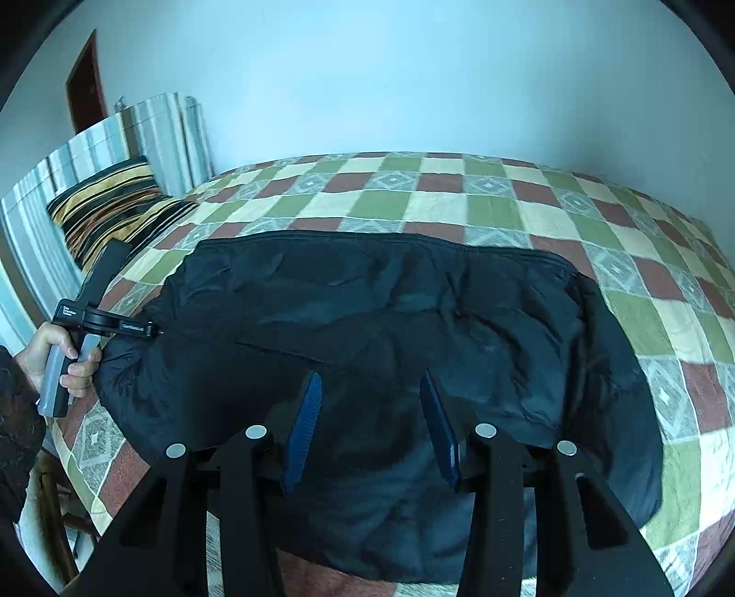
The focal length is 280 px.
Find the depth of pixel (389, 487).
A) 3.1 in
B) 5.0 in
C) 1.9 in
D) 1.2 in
B) 5.0 in

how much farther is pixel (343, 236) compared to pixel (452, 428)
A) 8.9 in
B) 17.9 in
A) 8.9 in

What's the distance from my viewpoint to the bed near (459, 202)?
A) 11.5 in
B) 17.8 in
B) 17.8 in

